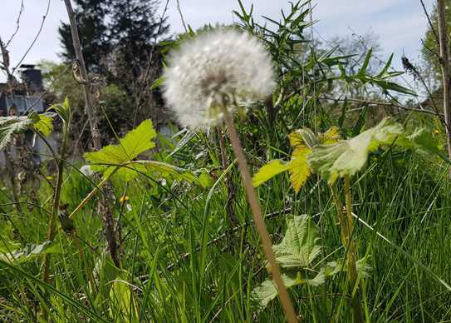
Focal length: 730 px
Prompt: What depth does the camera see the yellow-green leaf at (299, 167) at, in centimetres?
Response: ~43.6 cm

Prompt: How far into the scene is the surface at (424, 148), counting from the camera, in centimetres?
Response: ~36.7 cm

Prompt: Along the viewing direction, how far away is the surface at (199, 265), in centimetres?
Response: ~43.7 cm

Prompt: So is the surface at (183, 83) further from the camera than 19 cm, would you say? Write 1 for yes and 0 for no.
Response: 1

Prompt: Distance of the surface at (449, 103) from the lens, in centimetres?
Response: ~63.3 cm

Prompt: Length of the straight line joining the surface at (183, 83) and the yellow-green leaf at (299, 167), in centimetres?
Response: ~11.3 cm

